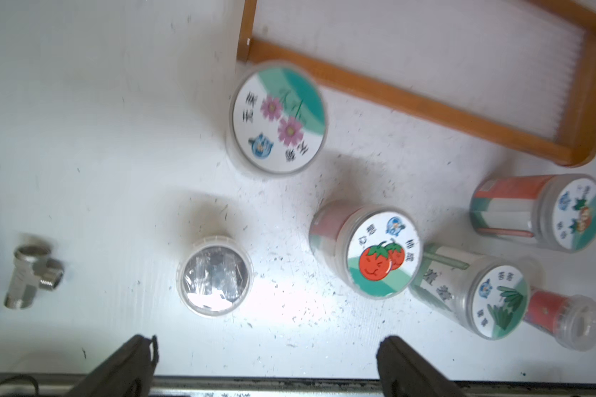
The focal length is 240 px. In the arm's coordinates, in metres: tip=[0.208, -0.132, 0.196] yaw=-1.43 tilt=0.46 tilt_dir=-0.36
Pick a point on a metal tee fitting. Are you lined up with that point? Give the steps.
Metal tee fitting: at (34, 274)
Spot straight below the gripper: (234, 259)
Offset right in the image ≈ -0.184 m
Offset up in the image ≈ -0.012 m
Image right, in the arm's axes = (cos(yaw), sin(yaw)) = (cos(-1.43), sin(-1.43)) = (0.140, -0.990)
Image up, in the arm's axes = (-sin(yaw), cos(yaw)) = (0.990, 0.140)
Move = offset right * image right + offset up * image up = -0.184 * (0.140, -0.990) + (-0.012) * (0.990, 0.140) = (-0.038, 0.180) m
Target = tip + move = (0.208, -0.132) + (-0.038, 0.180) = (0.170, 0.048) m
Distance to move = sqrt((-0.038)^2 + 0.180^2) = 0.184 m
Lined up (within 0.02 m)? 0.184 >= 0.02, so no
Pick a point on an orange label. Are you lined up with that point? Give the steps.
Orange label: at (518, 187)
Spot straight below the gripper: (234, 259)
Offset right in the image ≈ 0.345 m
Offset up in the image ≈ 0.064 m
Image right, in the arm's axes = (cos(yaw), sin(yaw)) = (cos(-1.43), sin(-1.43)) = (0.140, -0.990)
Image up, in the arm's axes = (-sin(yaw), cos(yaw)) = (0.990, 0.140)
Move = offset right * image right + offset up * image up = 0.345 * (0.140, -0.990) + 0.064 * (0.990, 0.140) = (0.112, -0.333) m
Target = tip + move = (0.208, -0.132) + (0.112, -0.333) = (0.320, -0.465) m
Distance to move = sqrt(0.112^2 + (-0.333)^2) = 0.351 m
Lined up (within 0.02 m)? 0.351 >= 0.02, so no
